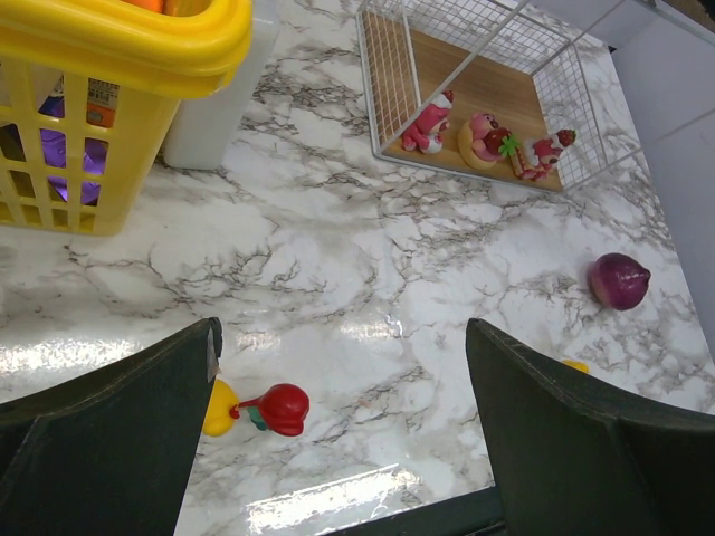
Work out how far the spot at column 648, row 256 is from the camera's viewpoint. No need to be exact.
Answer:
0.68 meters
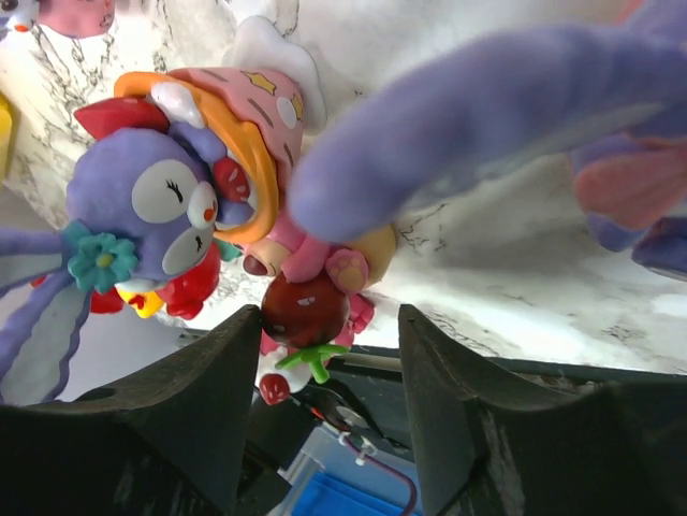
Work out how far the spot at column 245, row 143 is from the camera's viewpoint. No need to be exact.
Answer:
0.10 meters
